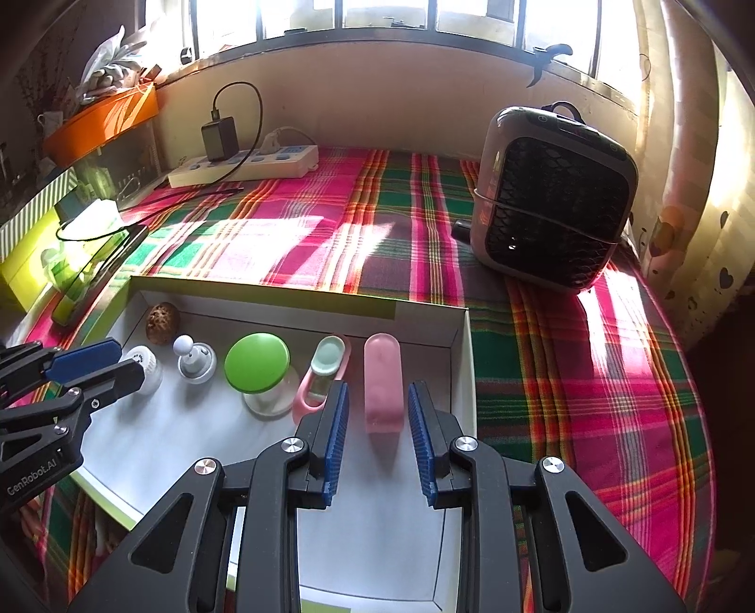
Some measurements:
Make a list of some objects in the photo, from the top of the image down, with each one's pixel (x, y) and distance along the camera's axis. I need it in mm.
black power adapter: [219, 136], 321 mm
white power strip: [290, 161], 327 mm
black portable heater: [554, 194], 151 mm
green round knob: [258, 362], 128 mm
small white plastic pump: [197, 362], 140 mm
shallow white cardboard box: [379, 546], 100 mm

